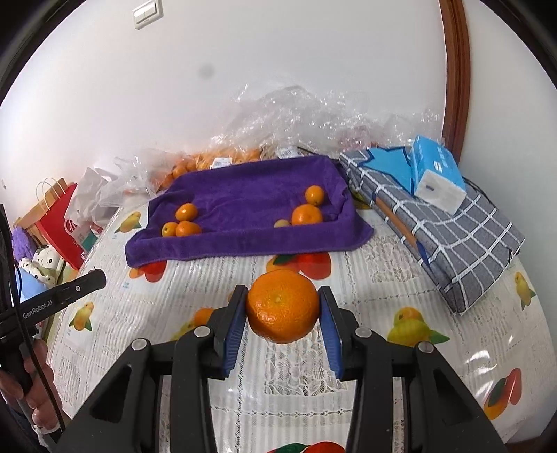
Measured from the camera, the closer of point (352, 193) and the round orange tangerine at (283, 307) is the round orange tangerine at (283, 307).
From the viewpoint of this photo, point (291, 413) is 5.8 inches away.
The distance from the camera to point (299, 346) is 7.9 inches.
